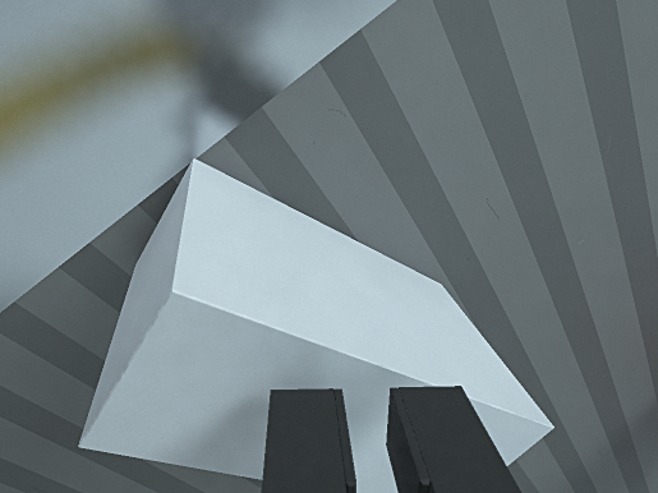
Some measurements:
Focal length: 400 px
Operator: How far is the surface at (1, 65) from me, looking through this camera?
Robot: Approximately 100 millimetres.
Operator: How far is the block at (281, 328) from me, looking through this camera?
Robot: Approximately 79 millimetres.
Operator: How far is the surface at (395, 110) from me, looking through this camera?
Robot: Approximately 135 millimetres.
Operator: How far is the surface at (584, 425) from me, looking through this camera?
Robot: Approximately 280 millimetres.
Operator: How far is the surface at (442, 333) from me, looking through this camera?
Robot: Approximately 131 millimetres.
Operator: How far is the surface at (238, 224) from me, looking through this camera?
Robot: Approximately 106 millimetres.
